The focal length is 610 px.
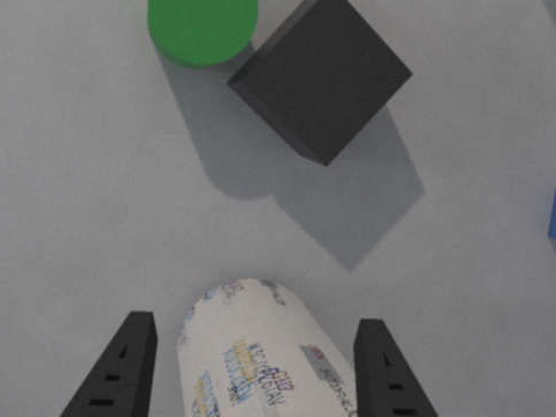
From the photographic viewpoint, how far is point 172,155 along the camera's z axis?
217mm

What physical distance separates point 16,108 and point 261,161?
8.6cm

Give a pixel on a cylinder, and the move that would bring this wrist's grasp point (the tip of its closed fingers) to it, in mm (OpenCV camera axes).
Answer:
(200, 29), offset (-18, -75, 59)

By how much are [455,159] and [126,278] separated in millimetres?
135

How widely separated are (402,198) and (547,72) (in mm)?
76

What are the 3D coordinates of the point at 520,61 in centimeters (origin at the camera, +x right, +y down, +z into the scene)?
(9.5, -5.7, 23.9)

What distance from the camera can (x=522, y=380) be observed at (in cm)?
26.7

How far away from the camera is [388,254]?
0.794 ft

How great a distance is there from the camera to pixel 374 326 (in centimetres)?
11.1

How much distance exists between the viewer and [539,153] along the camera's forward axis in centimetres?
24.8

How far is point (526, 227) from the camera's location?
253 millimetres

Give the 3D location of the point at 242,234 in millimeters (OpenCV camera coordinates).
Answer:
(-13, 10, 228)

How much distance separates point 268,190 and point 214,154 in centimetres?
2.4

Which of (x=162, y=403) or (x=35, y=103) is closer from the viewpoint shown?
(x=35, y=103)

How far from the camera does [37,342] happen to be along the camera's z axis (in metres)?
0.219

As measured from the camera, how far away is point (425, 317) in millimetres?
251

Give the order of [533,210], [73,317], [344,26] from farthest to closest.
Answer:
[533,210], [73,317], [344,26]

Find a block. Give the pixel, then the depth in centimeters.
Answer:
(320, 78), 18.7 centimeters

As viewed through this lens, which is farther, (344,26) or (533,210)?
(533,210)
